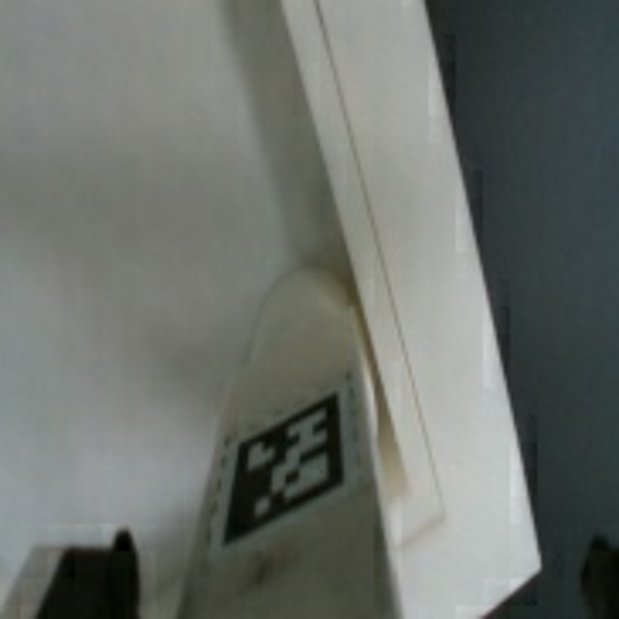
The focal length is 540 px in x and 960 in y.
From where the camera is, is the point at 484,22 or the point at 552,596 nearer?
the point at 484,22

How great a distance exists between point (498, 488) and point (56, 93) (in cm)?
12.6

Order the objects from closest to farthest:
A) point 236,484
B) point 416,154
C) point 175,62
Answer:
point 236,484
point 416,154
point 175,62

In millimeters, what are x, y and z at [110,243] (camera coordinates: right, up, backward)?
(-54, 10, -147)

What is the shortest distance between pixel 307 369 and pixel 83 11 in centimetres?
7.8

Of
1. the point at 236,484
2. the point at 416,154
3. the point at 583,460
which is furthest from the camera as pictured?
the point at 583,460

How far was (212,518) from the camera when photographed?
9.1cm

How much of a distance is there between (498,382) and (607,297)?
5.1 centimetres

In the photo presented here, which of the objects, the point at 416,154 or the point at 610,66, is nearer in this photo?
the point at 416,154

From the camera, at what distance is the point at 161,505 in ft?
0.534

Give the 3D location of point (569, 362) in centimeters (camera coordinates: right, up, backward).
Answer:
(7.7, -0.9, -15.8)

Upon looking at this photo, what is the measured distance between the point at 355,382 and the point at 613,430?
0.344ft

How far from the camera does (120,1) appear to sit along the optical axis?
0.136 meters

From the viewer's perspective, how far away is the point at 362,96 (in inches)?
4.55

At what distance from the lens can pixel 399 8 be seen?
11.2 centimetres

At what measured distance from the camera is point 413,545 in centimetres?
13.6

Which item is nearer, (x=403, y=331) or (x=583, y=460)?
(x=403, y=331)

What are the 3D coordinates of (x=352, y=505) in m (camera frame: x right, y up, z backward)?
(0.006, -0.016, -0.080)

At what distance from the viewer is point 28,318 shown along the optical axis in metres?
0.151

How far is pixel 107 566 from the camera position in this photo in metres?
0.079

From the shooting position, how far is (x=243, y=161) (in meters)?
0.144

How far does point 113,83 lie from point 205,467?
2.59 inches

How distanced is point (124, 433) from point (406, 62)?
0.100 metres
